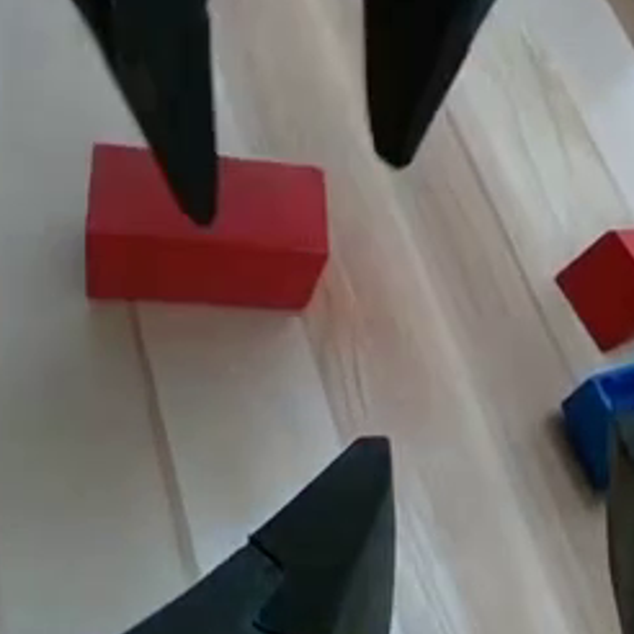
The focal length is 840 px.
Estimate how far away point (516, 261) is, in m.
0.271
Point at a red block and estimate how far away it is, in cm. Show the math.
Position in the image: (246, 264)
Edges: (89, 220), (326, 235)
Span in pixels = √((326 − 89)² + (235 − 220)²) = 237 px
Real span ≈ 5.8 cm
Distance from the camera = focal length × real span ÷ span in pixels = 840 × 5.8 ÷ 237 = 20.6 cm
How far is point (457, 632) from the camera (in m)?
0.207
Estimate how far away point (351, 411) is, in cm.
22.8
